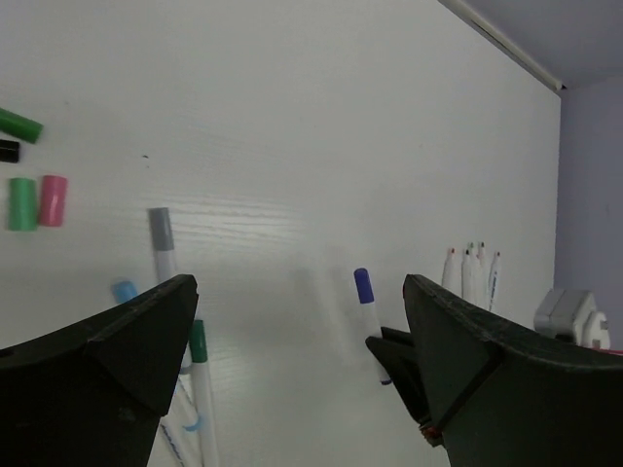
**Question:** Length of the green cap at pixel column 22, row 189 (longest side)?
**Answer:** 3.0 centimetres

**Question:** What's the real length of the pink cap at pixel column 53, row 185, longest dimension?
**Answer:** 3.0 centimetres

